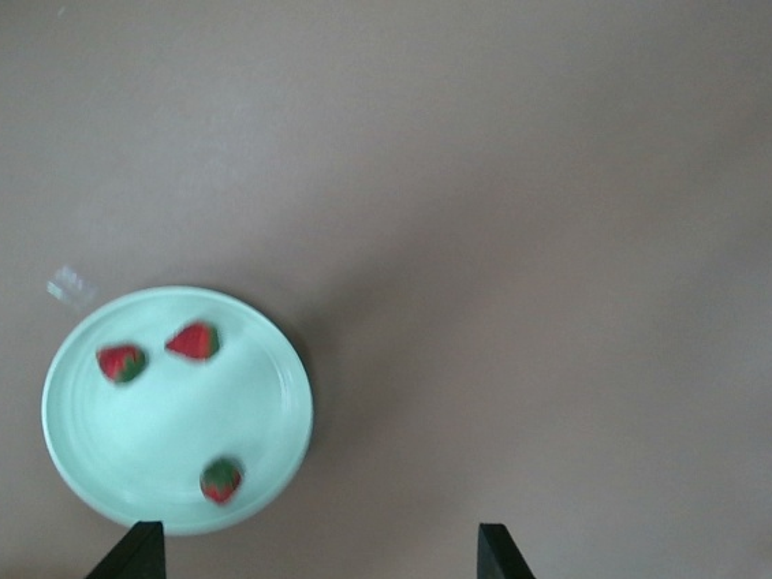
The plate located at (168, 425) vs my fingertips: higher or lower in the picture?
higher
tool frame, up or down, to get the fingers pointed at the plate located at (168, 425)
down
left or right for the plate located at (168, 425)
left
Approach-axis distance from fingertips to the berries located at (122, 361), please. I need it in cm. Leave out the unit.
22.7
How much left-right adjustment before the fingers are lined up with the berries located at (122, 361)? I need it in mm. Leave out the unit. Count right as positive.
-163
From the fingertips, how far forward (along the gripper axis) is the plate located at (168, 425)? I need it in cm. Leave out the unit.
24.3
